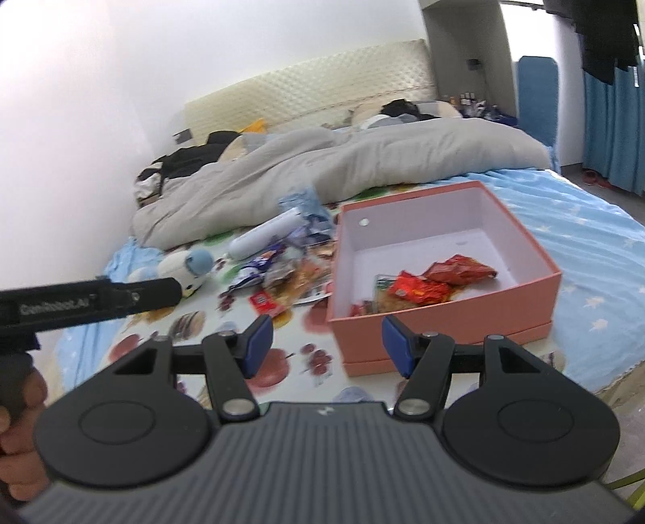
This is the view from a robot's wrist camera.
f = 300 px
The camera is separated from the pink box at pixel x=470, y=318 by 1 ft.
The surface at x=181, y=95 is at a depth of 6 ft.
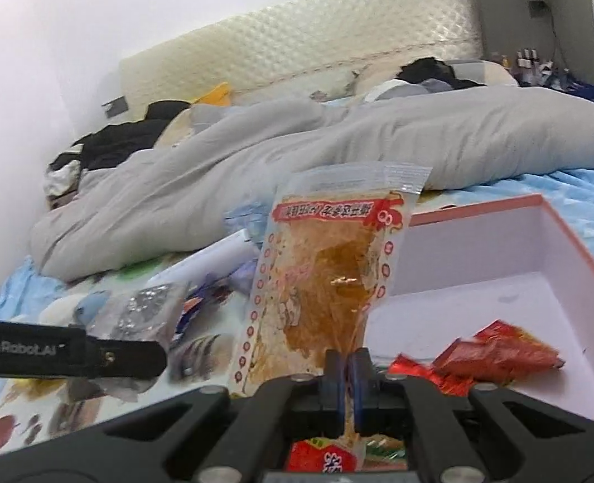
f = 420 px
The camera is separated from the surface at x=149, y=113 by 6 ft.
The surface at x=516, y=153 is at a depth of 2 ft.
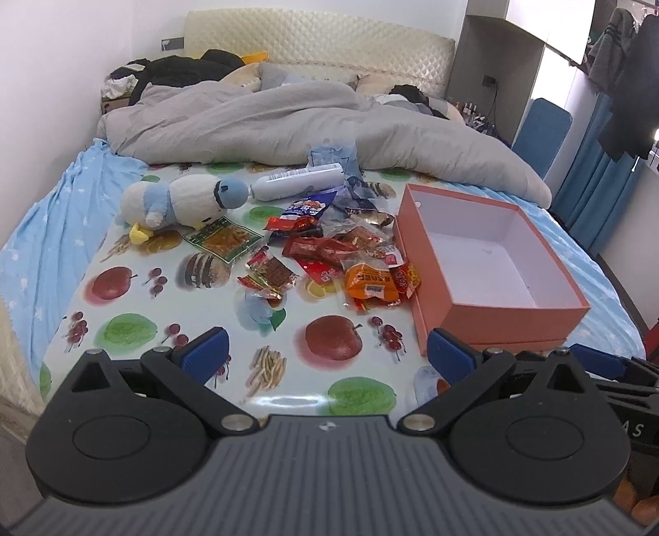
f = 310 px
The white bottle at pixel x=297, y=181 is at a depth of 2 ft.
